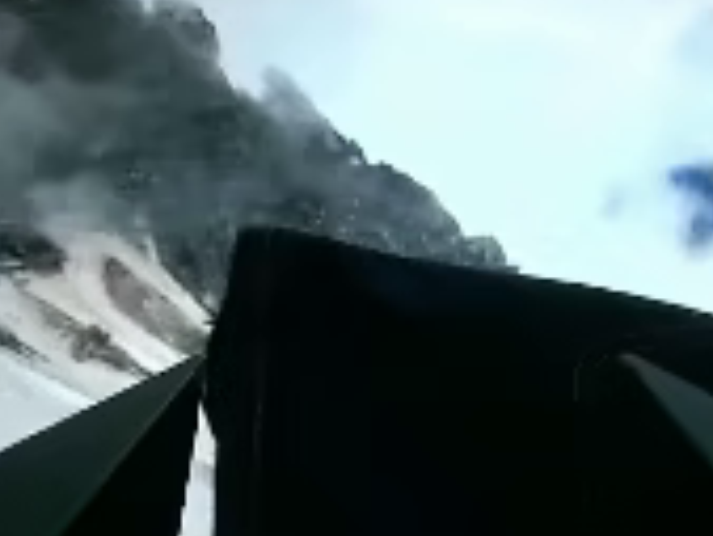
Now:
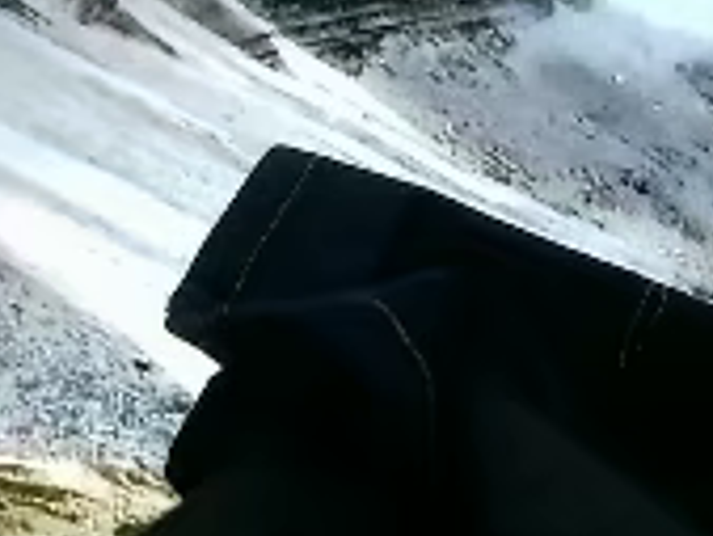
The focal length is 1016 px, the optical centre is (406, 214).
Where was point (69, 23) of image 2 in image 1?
[64, 359]
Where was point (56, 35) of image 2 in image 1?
[52, 371]
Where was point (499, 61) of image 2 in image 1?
hidden
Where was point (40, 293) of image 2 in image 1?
out of view
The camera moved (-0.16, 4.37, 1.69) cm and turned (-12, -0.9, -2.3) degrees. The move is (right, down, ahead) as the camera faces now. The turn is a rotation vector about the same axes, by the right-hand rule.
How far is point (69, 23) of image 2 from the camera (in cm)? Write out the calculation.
Same point in image 1: (64, 359)
Lens distortion: small
Without the rotation = (64, 359) rotated by (12, 0.9, 2.3) degrees = (83, 132)
Disparity in y = 132 − 23 = 109 px
Pixels from centre = 132 − 214 = -82 px
Depth = (focal length × move down − pixels from centre × move ahead) / disparity = (1016 × 4.37 − (-82) × 1.69) / 109 = (4439.92 − (-138.58)) / 109 = 4578.5 / 109 = 42.0 cm
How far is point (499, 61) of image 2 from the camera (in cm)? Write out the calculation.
Same point in image 1: hidden, so can't triangulate
Depth ≈ 39.6 cm
